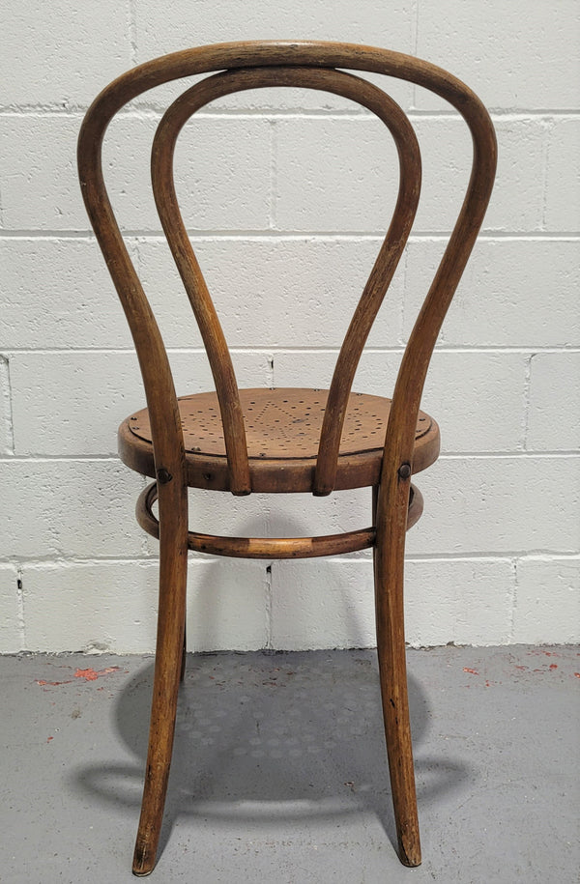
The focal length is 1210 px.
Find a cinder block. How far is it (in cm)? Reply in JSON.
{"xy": [368, 175], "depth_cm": 176.4}
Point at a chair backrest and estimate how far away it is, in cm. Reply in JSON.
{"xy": [310, 76], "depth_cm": 113.1}
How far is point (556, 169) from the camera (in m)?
1.785
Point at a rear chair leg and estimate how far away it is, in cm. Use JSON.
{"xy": [164, 671], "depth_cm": 138.7}
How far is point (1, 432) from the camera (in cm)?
184.5
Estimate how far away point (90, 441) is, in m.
1.852
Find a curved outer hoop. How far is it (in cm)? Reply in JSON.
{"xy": [132, 284], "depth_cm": 126.8}
